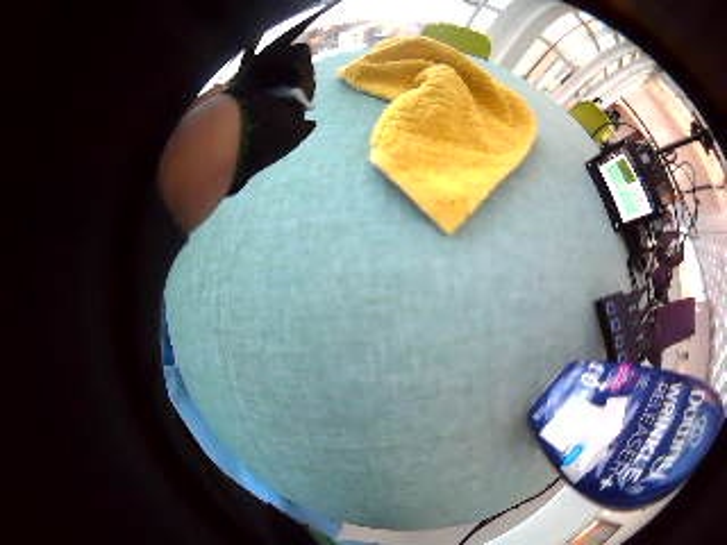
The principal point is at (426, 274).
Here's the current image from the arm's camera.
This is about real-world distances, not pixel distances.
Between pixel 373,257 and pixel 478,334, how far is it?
Roughly 8 centimeters in a straight line.
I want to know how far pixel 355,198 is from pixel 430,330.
Roughly 10 centimeters in a straight line.
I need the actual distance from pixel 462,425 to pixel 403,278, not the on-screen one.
Close to 11 centimeters.
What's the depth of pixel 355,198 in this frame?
I'd say 12 centimeters.
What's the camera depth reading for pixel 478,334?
Around 12 centimeters.
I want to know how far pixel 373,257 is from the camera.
It's about 11 centimeters away.
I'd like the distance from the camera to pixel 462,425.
It's 10 centimeters away.
